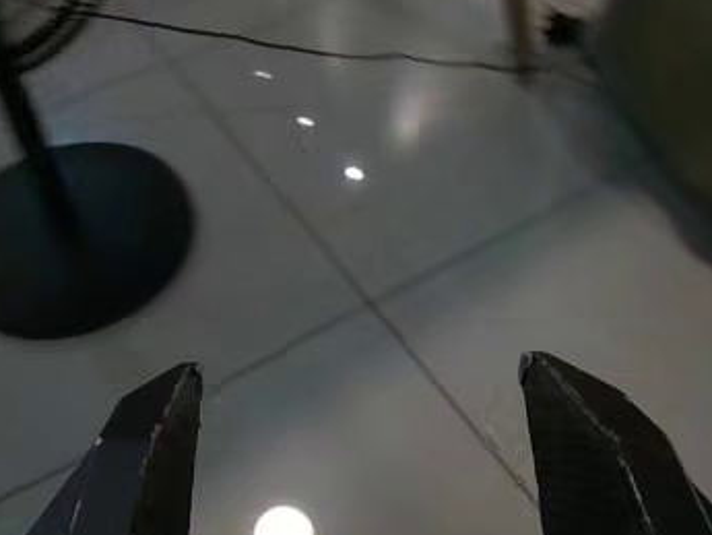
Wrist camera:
please estimate depth for point (168, 461)
Answer: 0.09 m
Less than 1.9 m between the lens and point (549, 77)?
Answer: yes
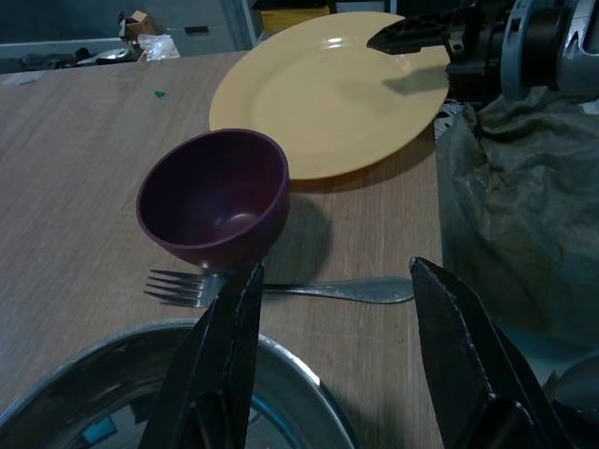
please estimate depth for point (463, 25)
Answer: 0.27 m
Less than 0.2 m between the lens and point (431, 290)?
Answer: yes
